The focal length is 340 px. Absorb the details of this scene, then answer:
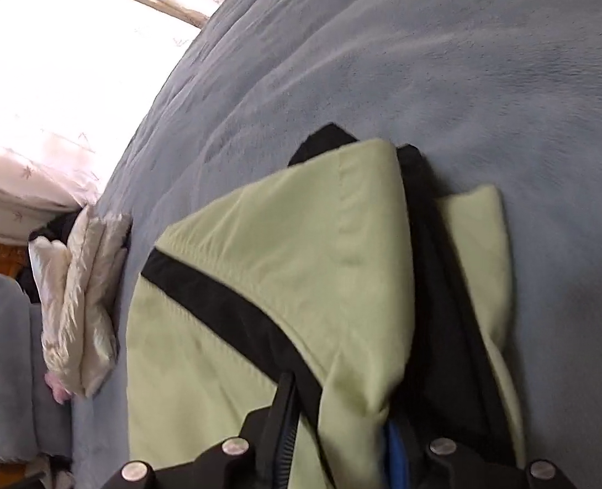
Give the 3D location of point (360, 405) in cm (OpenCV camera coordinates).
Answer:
(1.7, 4.6, 8.8)

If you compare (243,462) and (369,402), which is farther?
(369,402)

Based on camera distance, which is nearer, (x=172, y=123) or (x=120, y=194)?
(x=172, y=123)

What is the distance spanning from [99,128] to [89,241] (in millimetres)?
866

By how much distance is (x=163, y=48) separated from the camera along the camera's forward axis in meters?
0.931

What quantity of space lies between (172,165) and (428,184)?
0.421m

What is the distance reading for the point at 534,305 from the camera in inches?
3.59

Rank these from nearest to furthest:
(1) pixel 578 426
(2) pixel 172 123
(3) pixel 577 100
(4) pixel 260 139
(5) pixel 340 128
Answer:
(1) pixel 578 426, (3) pixel 577 100, (5) pixel 340 128, (4) pixel 260 139, (2) pixel 172 123

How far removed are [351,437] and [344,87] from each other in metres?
0.210

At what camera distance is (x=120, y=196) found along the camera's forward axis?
740 millimetres

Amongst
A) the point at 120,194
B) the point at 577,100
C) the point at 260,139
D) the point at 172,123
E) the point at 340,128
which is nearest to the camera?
the point at 577,100

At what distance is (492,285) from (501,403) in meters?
0.040

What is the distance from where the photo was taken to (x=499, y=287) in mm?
99

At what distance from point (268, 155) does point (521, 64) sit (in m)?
0.189

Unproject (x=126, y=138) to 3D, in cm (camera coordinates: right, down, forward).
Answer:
(-68.6, -43.1, 115.7)

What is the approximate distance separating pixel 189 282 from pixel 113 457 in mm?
422

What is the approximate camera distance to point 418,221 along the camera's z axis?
0.115 m

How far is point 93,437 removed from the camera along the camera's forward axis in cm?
52.3

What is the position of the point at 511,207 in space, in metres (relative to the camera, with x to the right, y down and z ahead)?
(0.078, -0.016, 0.108)

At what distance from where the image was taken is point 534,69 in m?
0.112

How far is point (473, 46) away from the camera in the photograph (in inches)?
5.61

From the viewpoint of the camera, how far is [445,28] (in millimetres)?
162
